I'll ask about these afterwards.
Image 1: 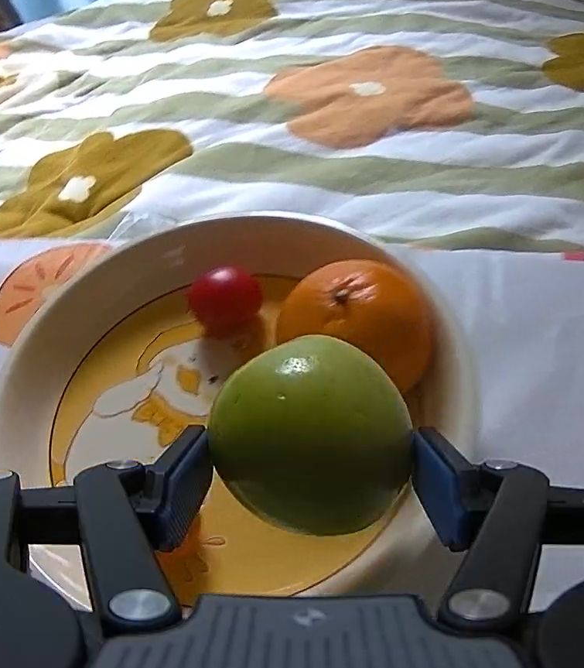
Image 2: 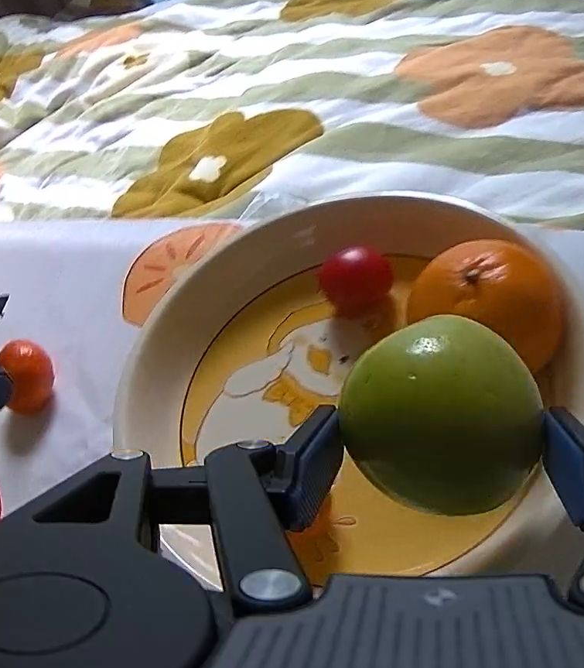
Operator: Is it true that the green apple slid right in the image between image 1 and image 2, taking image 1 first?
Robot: Yes.
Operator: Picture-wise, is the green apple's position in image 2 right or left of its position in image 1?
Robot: Right.
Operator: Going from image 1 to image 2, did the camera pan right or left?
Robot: Left.
